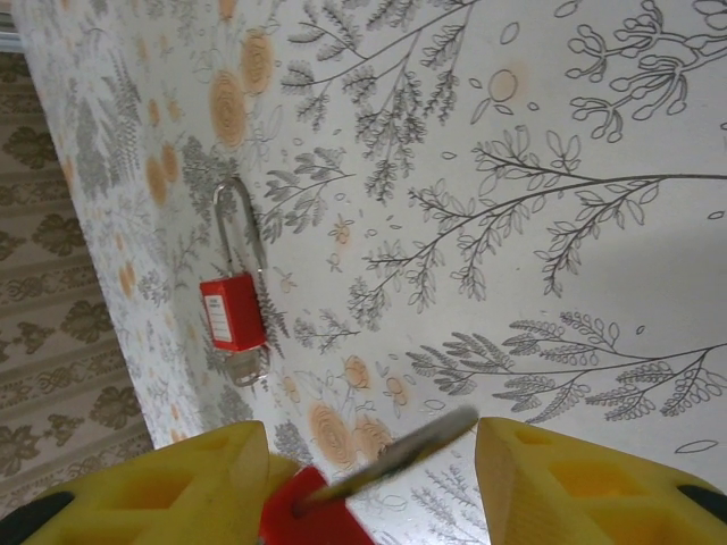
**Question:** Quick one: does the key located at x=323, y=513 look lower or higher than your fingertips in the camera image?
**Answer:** lower

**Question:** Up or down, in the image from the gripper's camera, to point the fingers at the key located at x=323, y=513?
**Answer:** down

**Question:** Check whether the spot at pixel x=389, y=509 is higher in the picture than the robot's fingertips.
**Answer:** no

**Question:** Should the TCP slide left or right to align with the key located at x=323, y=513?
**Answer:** left

